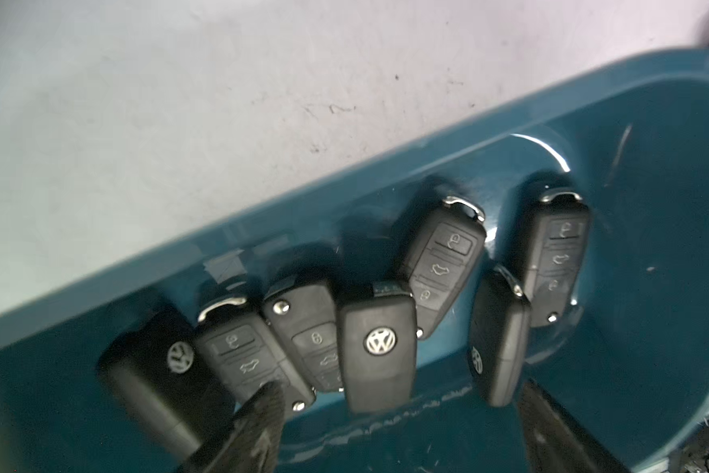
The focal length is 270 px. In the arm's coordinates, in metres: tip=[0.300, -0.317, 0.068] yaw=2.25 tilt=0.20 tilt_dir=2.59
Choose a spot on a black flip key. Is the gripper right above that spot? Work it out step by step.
Black flip key: at (298, 309)
Where the gripper would land: (384, 355)
Gap right in the image ~ -0.032 m
Gap up in the image ~ 0.016 m
Image right, in the arm's axes = (cos(yaw), sin(yaw)) = (cos(2.25), sin(2.25)) = (-0.628, 0.778)
Image up, in the arm's axes = (-sin(yaw), cos(yaw)) = (-0.778, -0.628)
Move = gap right * image right + gap up * image up = -0.032 * (-0.628, 0.778) + 0.016 * (-0.778, -0.628) = (0.008, -0.035) m
New position = tip + move = (0.300, -0.317) + (0.008, -0.035) = (0.308, -0.352) m
Distance to move = sqrt(0.008**2 + (-0.035)**2) = 0.036 m
Lined up (within 0.02 m)? 0.036 >= 0.02, so no
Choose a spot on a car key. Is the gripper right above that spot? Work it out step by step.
Car key: at (440, 262)
Where the gripper would land: (384, 355)
Gap right in the image ~ 0.027 m
Gap up in the image ~ 0.030 m
Image right, in the arm's axes = (cos(yaw), sin(yaw)) = (cos(2.25), sin(2.25)) = (-0.628, 0.778)
Image up, in the arm's axes = (-sin(yaw), cos(yaw)) = (-0.778, -0.628)
Move = gap right * image right + gap up * image up = 0.027 * (-0.628, 0.778) + 0.030 * (-0.778, -0.628) = (-0.040, 0.002) m
New position = tip + move = (0.300, -0.317) + (-0.040, 0.002) = (0.260, -0.315) m
Distance to move = sqrt((-0.040)**2 + 0.002**2) = 0.040 m
Lined up (within 0.02 m)? 0.040 >= 0.02, so no
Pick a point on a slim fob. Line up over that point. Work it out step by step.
Slim fob: at (236, 344)
Where the gripper would land: (384, 355)
Gap right in the image ~ -0.059 m
Gap up in the image ~ 0.002 m
Image right, in the arm's axes = (cos(yaw), sin(yaw)) = (cos(2.25), sin(2.25)) = (-0.628, 0.778)
Image up, in the arm's axes = (-sin(yaw), cos(yaw)) = (-0.778, -0.628)
Move = gap right * image right + gap up * image up = -0.059 * (-0.628, 0.778) + 0.002 * (-0.778, -0.628) = (0.035, -0.047) m
New position = tip + move = (0.300, -0.317) + (0.035, -0.047) = (0.335, -0.364) m
Distance to move = sqrt(0.035**2 + (-0.047)**2) = 0.059 m
Lined up before moving (within 0.02 m)? 0.059 >= 0.02, so no
